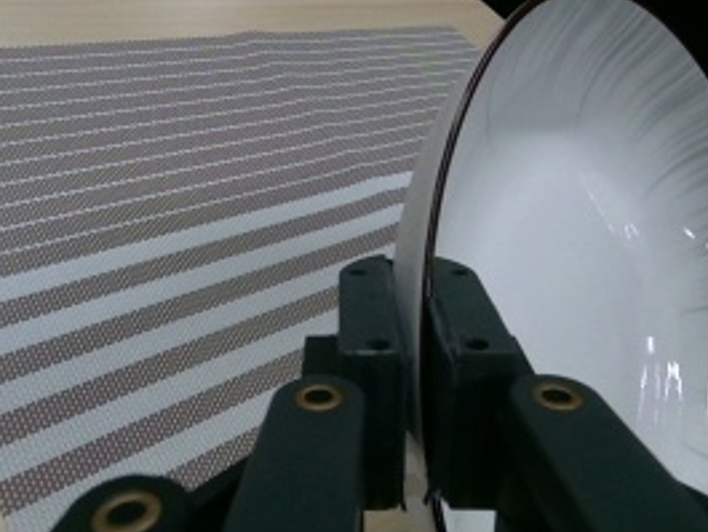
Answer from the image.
Between the plate at column 597, row 255 and the surface at column 685, row 215, the distance is 39mm.
Judging by eye, the plate at column 597, row 255 is 187mm from the camera.
The distance from the camera to the surface at column 431, row 410 is 84mm.
A straight line from the surface at column 431, row 410 to the surface at column 121, row 70 would be 328mm long.
Between the surface at column 583, row 429 and the surface at column 212, row 426, the lens is nearest to the surface at column 583, row 429.
From the lens, the surface at column 212, row 231 is about 287mm away.
